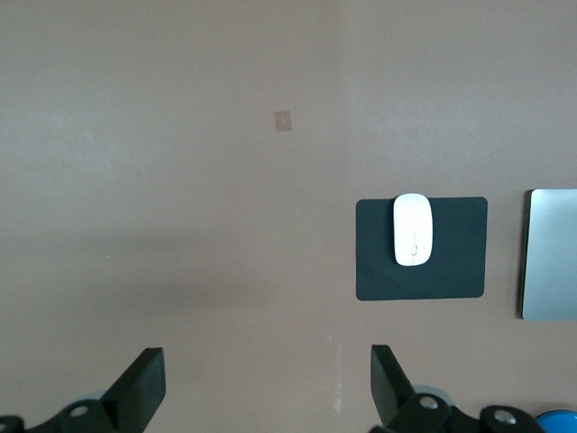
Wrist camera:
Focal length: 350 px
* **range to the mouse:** 52.7 centimetres.
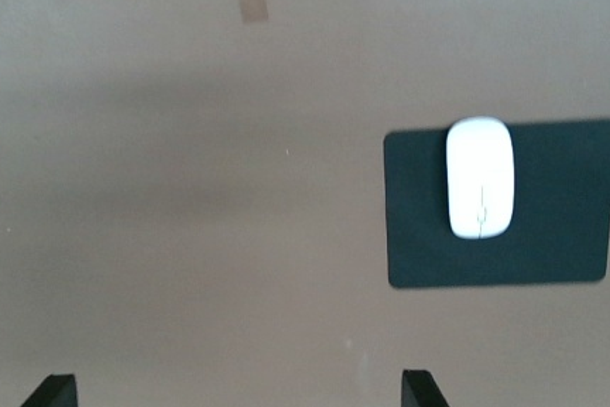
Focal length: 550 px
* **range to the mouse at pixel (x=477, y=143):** 48.5 centimetres.
